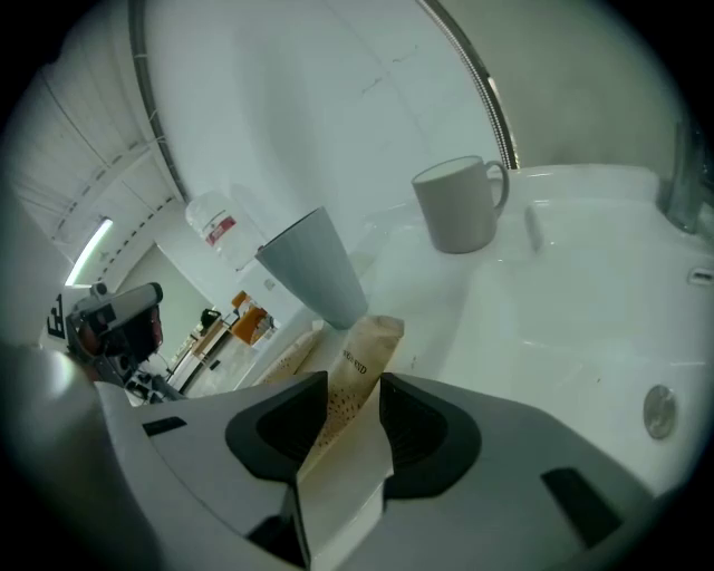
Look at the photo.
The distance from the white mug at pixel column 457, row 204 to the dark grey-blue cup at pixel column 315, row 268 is 6.0 inches.
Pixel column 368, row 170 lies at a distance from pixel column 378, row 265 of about 7.8 inches.
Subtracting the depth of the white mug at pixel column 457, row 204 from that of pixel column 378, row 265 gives 4.6 inches.
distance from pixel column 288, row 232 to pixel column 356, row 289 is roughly 3.5 inches
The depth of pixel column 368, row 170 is 11.5 inches.
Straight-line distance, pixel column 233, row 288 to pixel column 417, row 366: 168.9 inches.
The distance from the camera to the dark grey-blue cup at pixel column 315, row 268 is 5.6 inches.
